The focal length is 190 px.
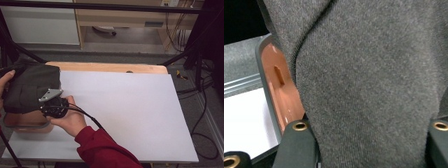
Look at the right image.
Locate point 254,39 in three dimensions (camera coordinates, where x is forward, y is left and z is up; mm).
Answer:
(1377, 590, 328)

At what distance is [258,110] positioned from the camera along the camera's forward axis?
0.282 m

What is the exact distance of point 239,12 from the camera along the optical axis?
105.9cm

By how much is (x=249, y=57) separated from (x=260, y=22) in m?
0.255

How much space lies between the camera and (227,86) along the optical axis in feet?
3.640

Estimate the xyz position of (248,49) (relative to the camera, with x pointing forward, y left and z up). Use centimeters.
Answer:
(131.8, 60.6, 24.2)

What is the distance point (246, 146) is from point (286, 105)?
2.90 inches

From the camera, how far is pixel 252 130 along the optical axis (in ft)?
0.859

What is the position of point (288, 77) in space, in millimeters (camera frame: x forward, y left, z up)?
(310, 78, 11)

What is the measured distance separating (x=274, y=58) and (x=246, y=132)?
0.109 meters

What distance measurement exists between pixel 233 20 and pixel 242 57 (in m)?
0.264

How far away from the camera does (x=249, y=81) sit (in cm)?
113.4

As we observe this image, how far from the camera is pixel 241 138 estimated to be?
25.5 cm

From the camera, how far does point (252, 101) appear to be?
290mm

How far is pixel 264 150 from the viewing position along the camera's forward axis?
24.5cm

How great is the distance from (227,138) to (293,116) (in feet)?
0.292

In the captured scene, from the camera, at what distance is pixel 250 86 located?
1.116m
